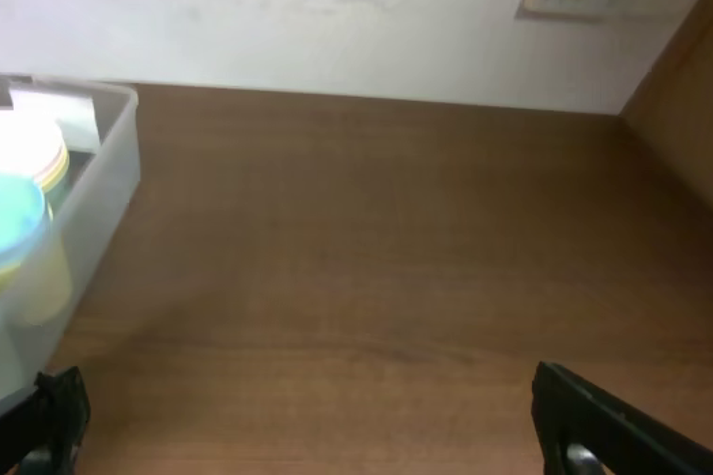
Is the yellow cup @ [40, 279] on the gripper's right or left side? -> Left, judging by the image.
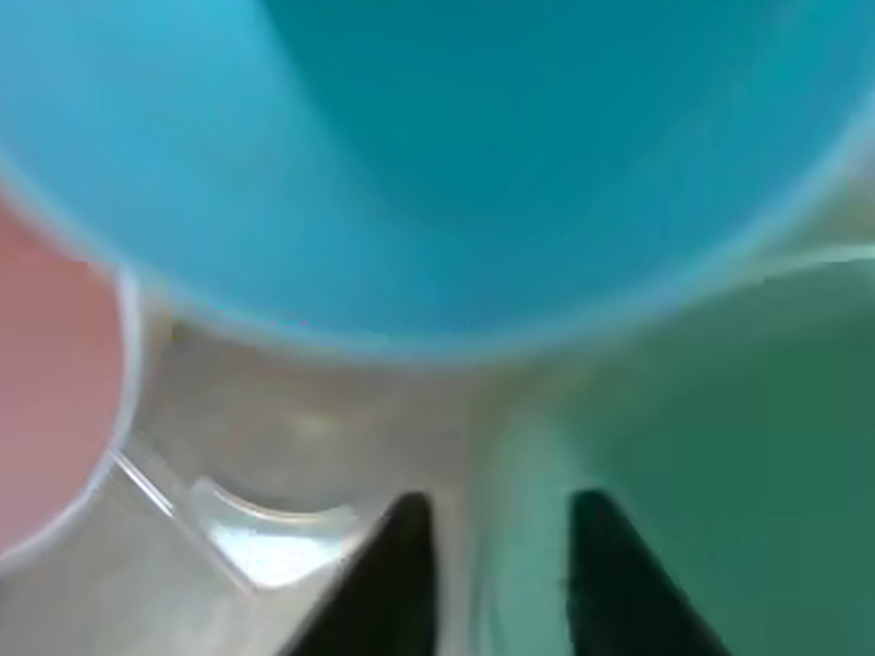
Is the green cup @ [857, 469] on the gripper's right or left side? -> Right, judging by the image.
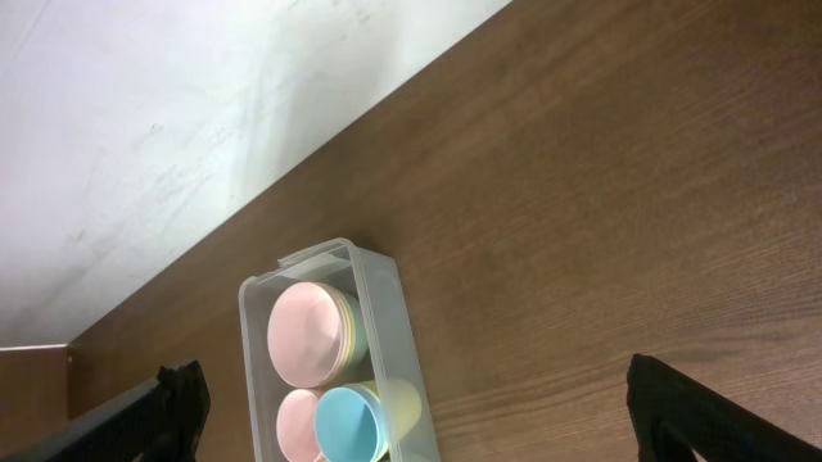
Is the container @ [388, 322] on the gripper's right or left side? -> Left, judging by the image.
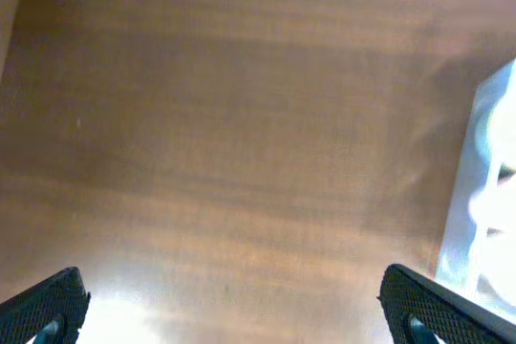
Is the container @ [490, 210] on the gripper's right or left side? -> Right, judging by the image.
